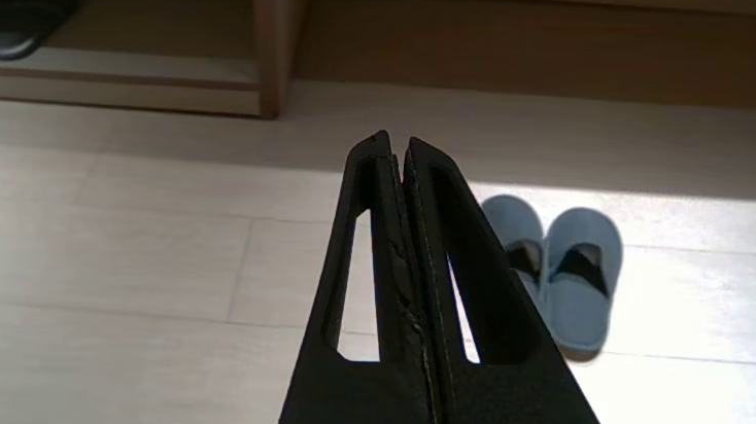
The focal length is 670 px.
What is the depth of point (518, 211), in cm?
100.7
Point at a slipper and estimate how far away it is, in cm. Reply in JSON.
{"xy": [585, 249], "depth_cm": 93.5}
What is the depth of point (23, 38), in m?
1.218
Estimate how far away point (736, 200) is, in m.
1.093
